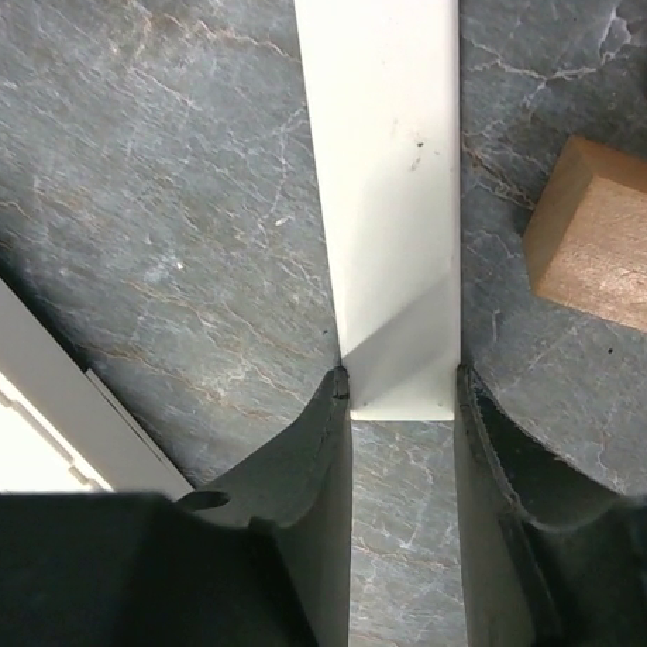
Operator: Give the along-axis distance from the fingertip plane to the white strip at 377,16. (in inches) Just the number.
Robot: 1.0
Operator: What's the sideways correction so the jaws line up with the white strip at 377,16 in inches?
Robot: 0.2 left
